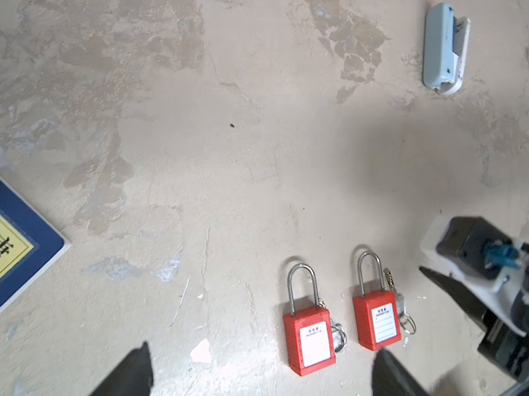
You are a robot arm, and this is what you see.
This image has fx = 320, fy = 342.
- Would choosing the shackle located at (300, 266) be an error if the request was for whichever of the shackle and the pale blue stapler is further right in the image?
a: no
b: yes
- b
- Suppose the image is cut in two down the middle and only the left piece is saved. Is the pale blue stapler in the saved piece?
a: yes
b: no
- b
- If rows were numbered upward starting from the bottom edge, which of the pale blue stapler or the red padlock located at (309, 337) would be in a higher-numbered row?
a: the red padlock
b: the pale blue stapler
- b
